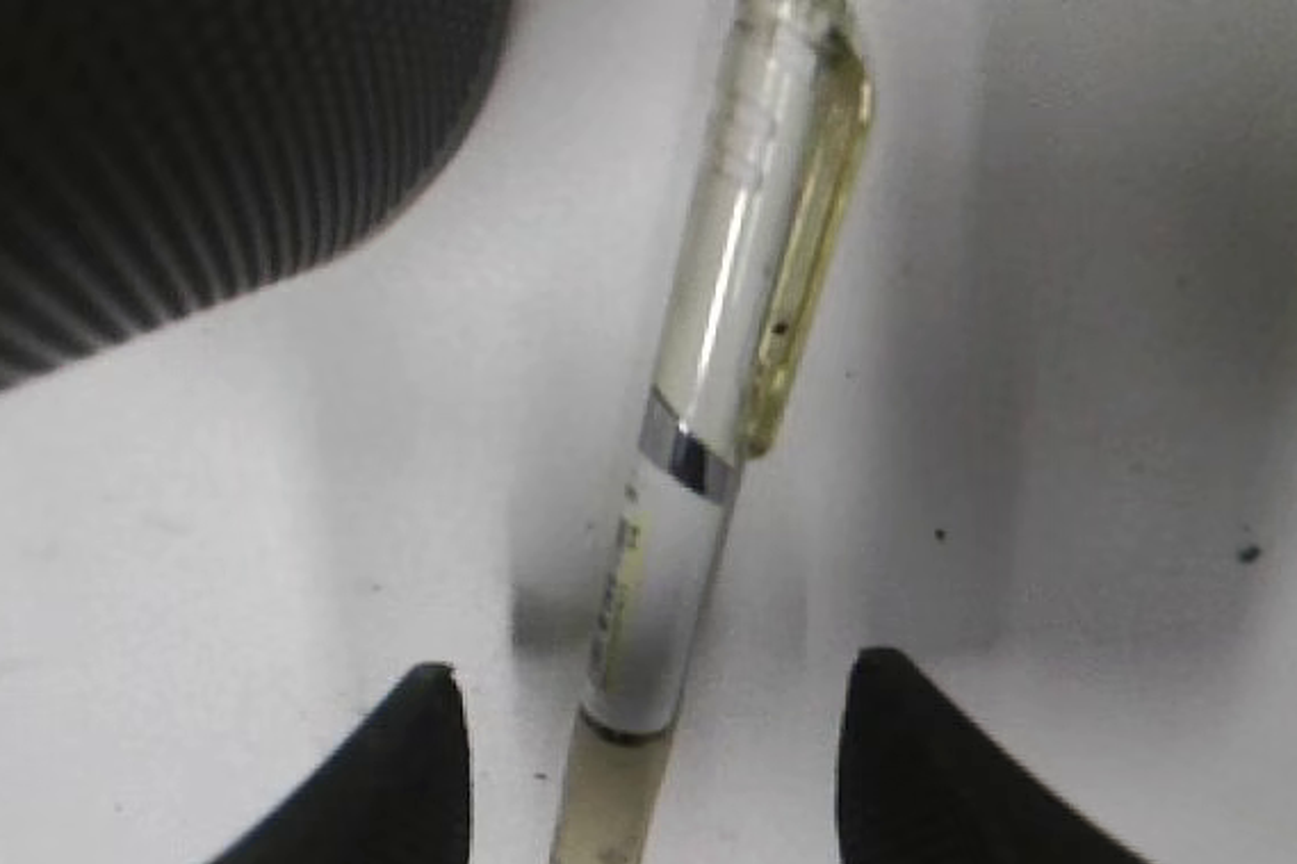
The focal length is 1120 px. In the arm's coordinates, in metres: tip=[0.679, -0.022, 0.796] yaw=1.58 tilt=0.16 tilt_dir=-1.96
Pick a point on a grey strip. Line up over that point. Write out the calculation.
Grey strip: pixel (669, 443)
Going straight down, the gripper lands at: (669, 676)
Offset right in the picture ~ 0.000 m
Offset up in the picture ~ 0.029 m
Picture right, in the arm's axes = (cos(yaw), sin(yaw)) = (cos(1.58), sin(1.58)) = (-0.009, 1.000)
Picture up, in the arm's axes = (-sin(yaw), cos(yaw)) = (-1.000, -0.009)
Move = offset right * picture right + offset up * picture up = 0.000 * (-0.009, 1.000) + 0.029 * (-1.000, -0.009) = (-0.029, 0.000) m
New position = tip + move = (0.679, -0.022) + (-0.029, 0.000) = (0.650, -0.022) m
Distance to move = sqrt((-0.029)**2 + 0.000**2) = 0.029 m
Lined up before the move (within 0.02 m)? 0.029 >= 0.02, so no
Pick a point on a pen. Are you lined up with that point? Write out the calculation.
Pen: pixel (794, 101)
Going straight down, the gripper lands at: (669, 676)
Offset right in the picture ~ 0.012 m
Offset up in the picture ~ 0.064 m
Picture right, in the arm's axes = (cos(yaw), sin(yaw)) = (cos(1.58), sin(1.58)) = (-0.009, 1.000)
Picture up, in the arm's axes = (-sin(yaw), cos(yaw)) = (-1.000, -0.009)
Move = offset right * picture right + offset up * picture up = 0.012 * (-0.009, 1.000) + 0.064 * (-1.000, -0.009) = (-0.064, 0.011) m
New position = tip + move = (0.679, -0.022) + (-0.064, 0.011) = (0.615, -0.011) m
Distance to move = sqrt((-0.064)**2 + 0.011**2) = 0.065 m
Lined up (within 0.02 m)? 0.065 >= 0.02, so no
